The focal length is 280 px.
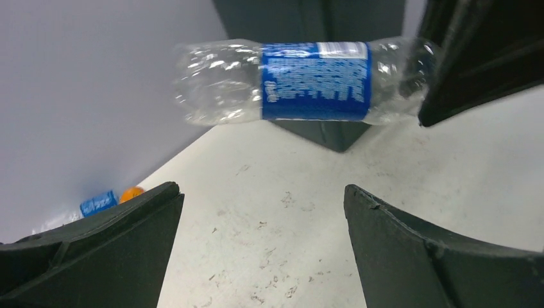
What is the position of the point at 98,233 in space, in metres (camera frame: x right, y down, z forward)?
(-0.050, 0.022, 0.080)

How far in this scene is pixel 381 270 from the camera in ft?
0.318

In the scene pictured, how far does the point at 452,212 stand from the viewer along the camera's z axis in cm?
43.4

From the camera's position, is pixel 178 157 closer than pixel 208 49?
No

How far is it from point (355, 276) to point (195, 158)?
0.464 meters

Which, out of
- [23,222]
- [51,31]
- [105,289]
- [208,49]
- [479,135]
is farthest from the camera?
[23,222]

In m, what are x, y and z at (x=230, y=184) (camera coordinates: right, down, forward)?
(-0.087, 0.059, 0.609)

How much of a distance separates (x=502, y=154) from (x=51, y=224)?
896mm

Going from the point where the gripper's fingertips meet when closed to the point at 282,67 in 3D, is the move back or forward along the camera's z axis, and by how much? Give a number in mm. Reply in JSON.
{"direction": "forward", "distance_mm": 37}

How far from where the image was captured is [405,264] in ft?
0.262

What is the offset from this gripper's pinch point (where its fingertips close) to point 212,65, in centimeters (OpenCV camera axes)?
(-3.5, -8.0, 4.2)

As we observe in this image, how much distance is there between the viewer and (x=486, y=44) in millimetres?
159

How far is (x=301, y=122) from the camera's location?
59.2 centimetres

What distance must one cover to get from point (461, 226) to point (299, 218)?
0.253 m

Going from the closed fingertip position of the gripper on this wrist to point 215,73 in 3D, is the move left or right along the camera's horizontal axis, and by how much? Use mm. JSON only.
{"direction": "left", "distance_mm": 33}

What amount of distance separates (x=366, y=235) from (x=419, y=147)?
19.65 inches

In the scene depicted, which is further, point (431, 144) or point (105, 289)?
point (431, 144)

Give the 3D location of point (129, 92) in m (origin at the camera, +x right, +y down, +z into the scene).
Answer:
(-0.310, -0.142, 0.607)

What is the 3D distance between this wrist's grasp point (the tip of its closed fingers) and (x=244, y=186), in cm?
44.9

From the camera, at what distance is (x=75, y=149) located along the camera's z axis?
0.576 metres

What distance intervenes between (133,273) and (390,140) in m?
0.566

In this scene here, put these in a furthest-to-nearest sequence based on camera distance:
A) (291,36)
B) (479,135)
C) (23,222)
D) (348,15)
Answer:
(23,222) → (479,135) → (291,36) → (348,15)

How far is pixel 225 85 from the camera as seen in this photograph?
0.633 feet

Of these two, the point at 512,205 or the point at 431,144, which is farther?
the point at 431,144

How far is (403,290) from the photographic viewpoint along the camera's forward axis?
0.081 metres

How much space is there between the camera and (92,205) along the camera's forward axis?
59.4 cm

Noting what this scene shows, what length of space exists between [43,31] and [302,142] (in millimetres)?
528
